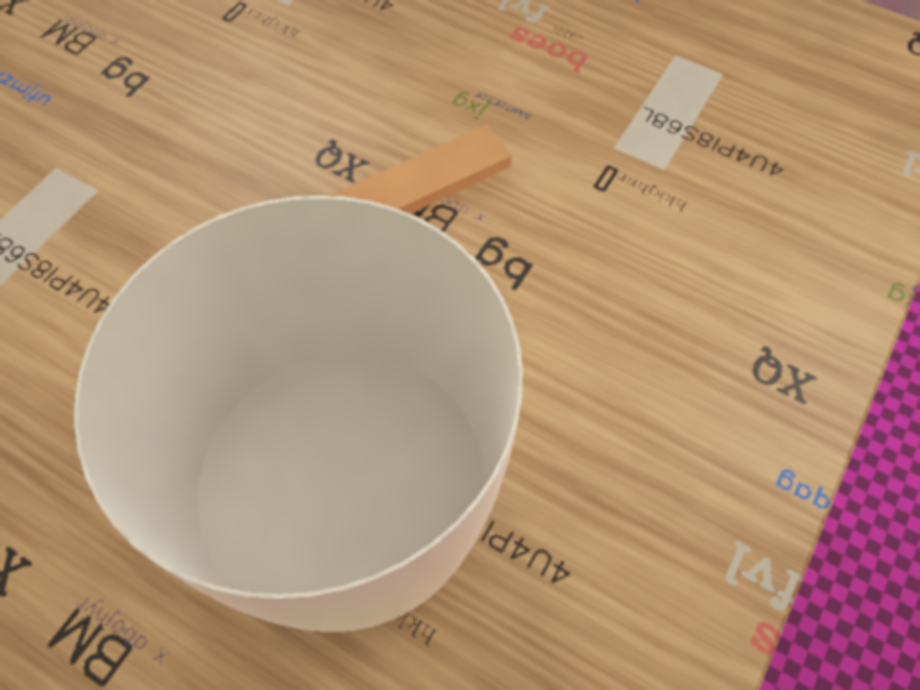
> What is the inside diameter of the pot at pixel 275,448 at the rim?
14 centimeters.
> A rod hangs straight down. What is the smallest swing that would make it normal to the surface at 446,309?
86 degrees.
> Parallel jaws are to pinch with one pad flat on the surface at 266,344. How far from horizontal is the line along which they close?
7 degrees.
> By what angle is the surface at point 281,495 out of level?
0 degrees.
